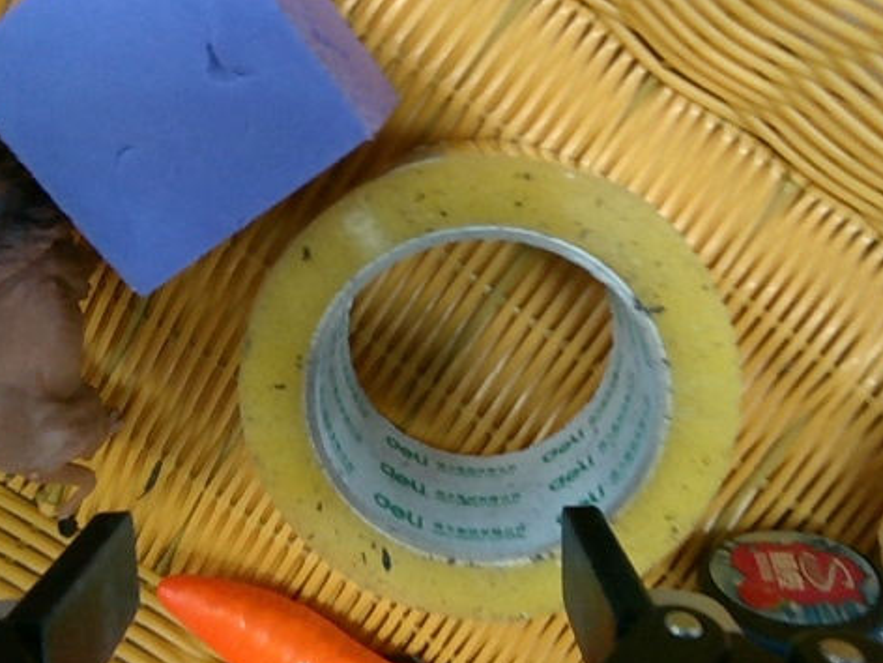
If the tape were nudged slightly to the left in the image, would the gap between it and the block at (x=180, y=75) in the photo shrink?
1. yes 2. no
1.
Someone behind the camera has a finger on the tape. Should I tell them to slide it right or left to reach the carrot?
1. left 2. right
1.
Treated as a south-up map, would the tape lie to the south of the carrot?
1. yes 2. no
1.
